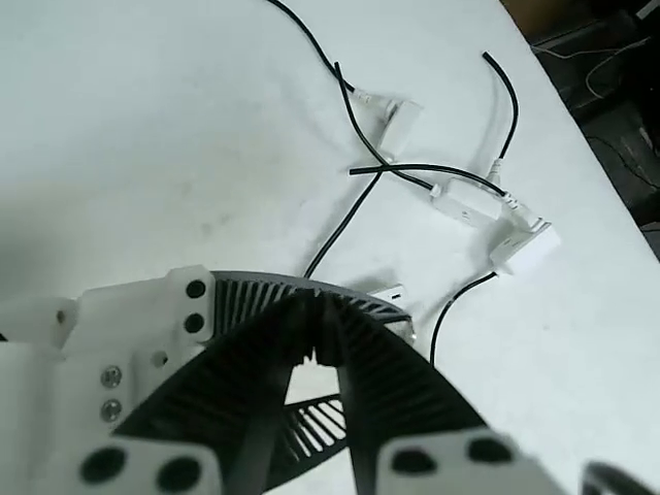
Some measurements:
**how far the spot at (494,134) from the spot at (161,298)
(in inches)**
15.2

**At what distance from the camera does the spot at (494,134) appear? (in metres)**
0.453

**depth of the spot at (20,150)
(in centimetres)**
35.1

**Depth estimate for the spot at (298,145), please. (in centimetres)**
40.3

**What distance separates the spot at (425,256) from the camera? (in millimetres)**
398

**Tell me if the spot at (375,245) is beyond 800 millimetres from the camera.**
no

